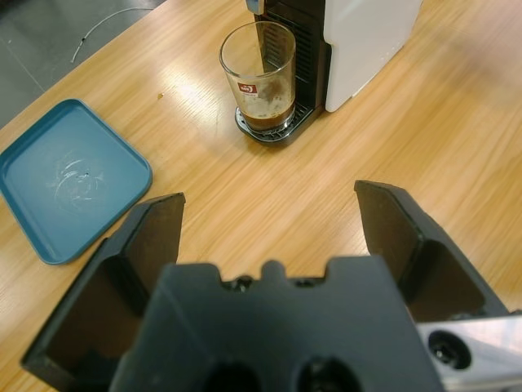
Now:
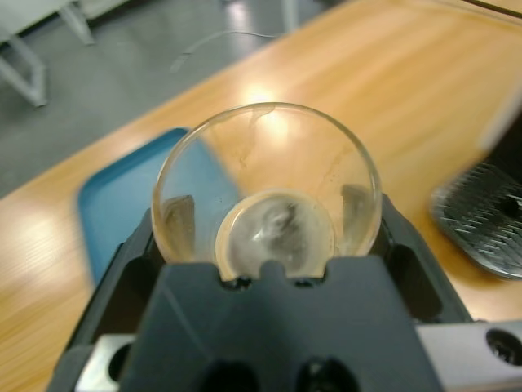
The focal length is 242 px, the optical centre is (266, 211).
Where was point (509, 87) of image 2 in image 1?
hidden
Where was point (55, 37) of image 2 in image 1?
out of view
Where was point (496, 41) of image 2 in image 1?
out of view
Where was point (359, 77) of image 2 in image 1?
[202, 40]
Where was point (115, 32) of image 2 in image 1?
[2, 30]
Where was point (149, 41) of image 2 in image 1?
[40, 32]
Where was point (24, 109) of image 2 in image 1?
out of view
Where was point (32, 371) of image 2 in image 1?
out of view
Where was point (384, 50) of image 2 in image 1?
[220, 17]
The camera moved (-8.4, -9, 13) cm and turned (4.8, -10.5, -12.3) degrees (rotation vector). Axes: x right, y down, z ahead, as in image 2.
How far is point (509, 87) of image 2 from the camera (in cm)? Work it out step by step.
In image 1: hidden, so can't triangulate
Estimated depth ~ 24.7 cm
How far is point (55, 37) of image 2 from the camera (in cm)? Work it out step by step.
In image 1: out of view, so can't triangulate
Estimated depth ~ 264.0 cm
